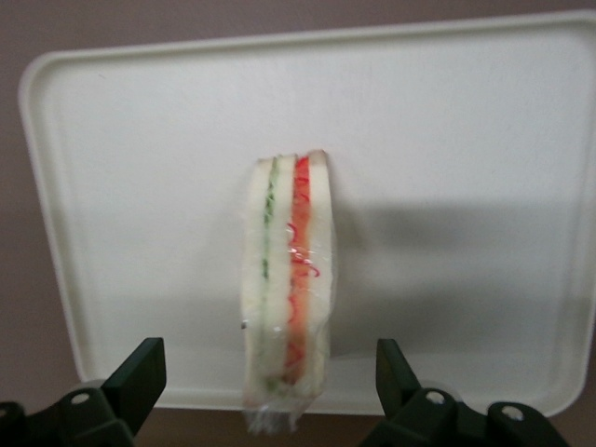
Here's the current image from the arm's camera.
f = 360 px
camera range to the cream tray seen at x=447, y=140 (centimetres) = 22.9
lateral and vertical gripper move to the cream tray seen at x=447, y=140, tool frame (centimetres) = right 10.6 / up 9.6
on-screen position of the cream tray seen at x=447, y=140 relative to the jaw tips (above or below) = above
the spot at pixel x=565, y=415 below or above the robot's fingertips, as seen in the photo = below
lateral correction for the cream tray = right
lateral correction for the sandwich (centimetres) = right 0.5
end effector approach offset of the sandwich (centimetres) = 2.9
